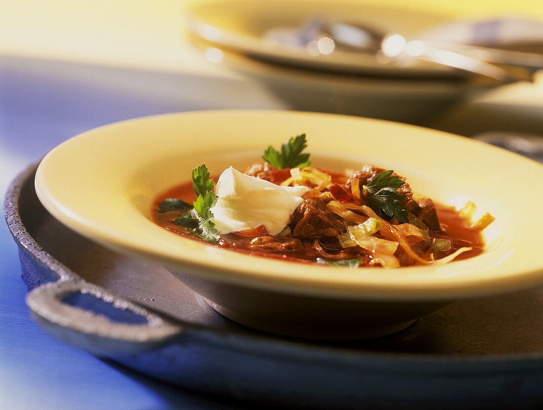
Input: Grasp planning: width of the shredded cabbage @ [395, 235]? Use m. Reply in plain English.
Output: That'd be about 0.005 m.
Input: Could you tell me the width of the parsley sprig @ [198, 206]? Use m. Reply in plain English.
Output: Looks like 0.023 m.
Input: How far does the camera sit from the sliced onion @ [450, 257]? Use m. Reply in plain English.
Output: I'd estimate 0.391 m.
